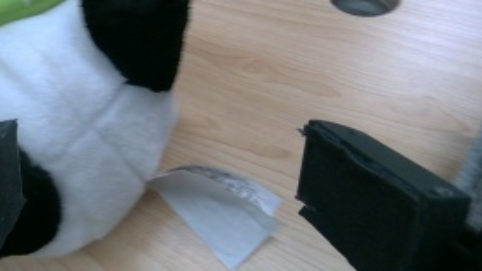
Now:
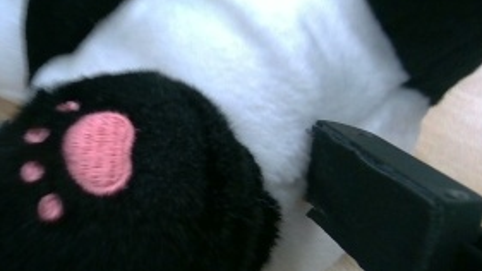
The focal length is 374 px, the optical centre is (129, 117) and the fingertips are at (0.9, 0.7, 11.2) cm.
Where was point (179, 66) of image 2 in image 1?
out of view
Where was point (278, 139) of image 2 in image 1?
[38, 134]
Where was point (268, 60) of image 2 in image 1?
[23, 89]
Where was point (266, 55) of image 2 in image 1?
[21, 86]
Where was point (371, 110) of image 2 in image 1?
[106, 103]
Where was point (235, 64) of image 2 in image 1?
[4, 95]
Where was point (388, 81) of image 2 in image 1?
[114, 83]
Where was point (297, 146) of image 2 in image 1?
[52, 136]
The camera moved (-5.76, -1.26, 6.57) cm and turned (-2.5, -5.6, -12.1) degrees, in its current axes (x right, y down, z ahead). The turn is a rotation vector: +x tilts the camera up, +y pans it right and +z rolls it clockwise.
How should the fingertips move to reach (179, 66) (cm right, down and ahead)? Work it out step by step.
In image 1: out of view, so can't triangulate
Depth by eye ≈ 9.9 cm
Right of the camera = (x − centre x) × depth / focal length = (179 − 129) × 9.9 / 374 = 1.3 cm
Down from the camera = (y − centre y) × depth / focal length = (66 − 117) × 9.9 / 374 = -1.4 cm
From the fingertips = (right, down, depth) − fingertips = (1.3, -1.4, 9.9) − (0.9, 0.7, 11.2) = (0.4, -2.1, -1.3) cm
Between the fingers? no
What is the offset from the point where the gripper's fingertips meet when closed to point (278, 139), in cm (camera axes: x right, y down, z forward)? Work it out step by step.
In image 1: (38, 134)
Lens distortion: small
Corrected for the turn = (38, 134) rotated by (2.5, 5.6, 12.1) degrees = (76, 102)
Parallax in x = 76 − 278 = -202 px
Pixels from centre = 76 − 129 = -53 px
Depth = (focal length × move right − pixels from centre × move ahead) / parallax = (374 × (-5.76) − (-53) × 6.57) / (-202) = (-2154.24 − (-348.21)) / (-202) = -1806.03 / (-202) = 8.9 cm
Right of the camera = (x − centre x) × depth / focal length = (278 − 129) × 8.9 / 374 = 3.5 cm
Down from the camera = (y − centre y) × depth / focal length = (139 − 117) × 8.9 / 374 = 0.5 cm
From the fingertips = (right, down, depth) − fingertips = (3.5, 0.5, 8.9) − (0.9, 0.7, 11.2) = (2.6, -0.2, -2.3) cm
Between the fingers? maybe
